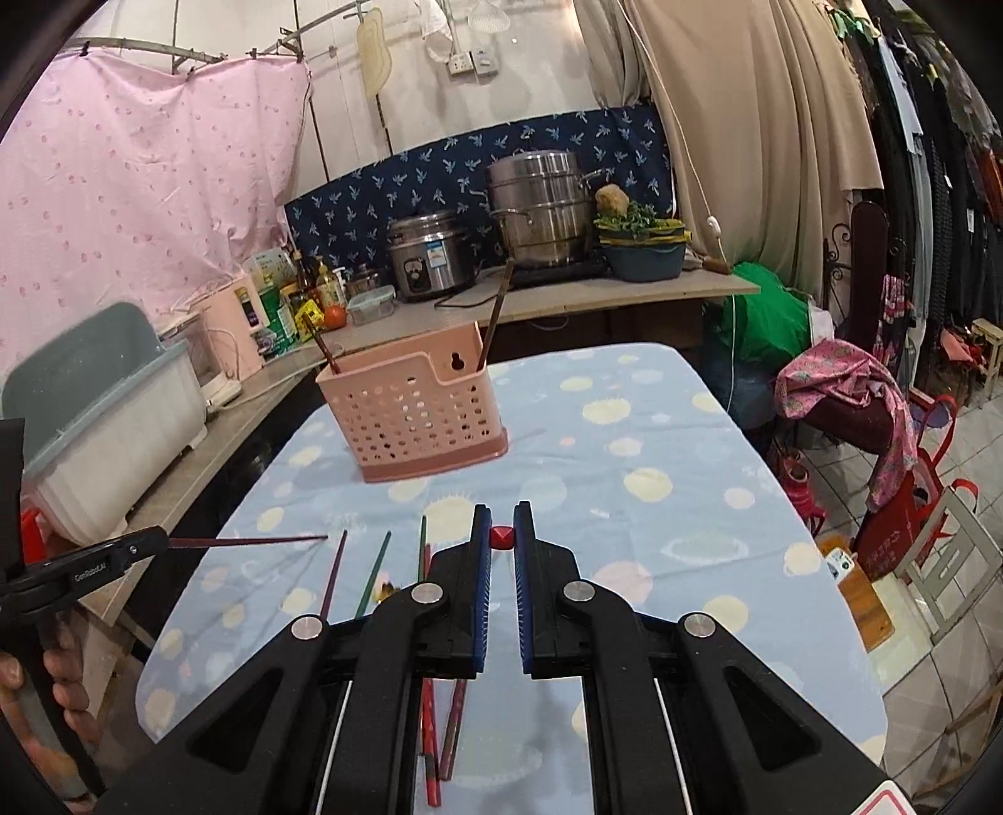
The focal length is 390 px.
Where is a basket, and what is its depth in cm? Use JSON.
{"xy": [412, 411], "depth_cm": 41.0}
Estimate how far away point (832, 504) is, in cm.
100.6
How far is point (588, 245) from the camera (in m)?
0.99
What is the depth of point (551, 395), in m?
0.54
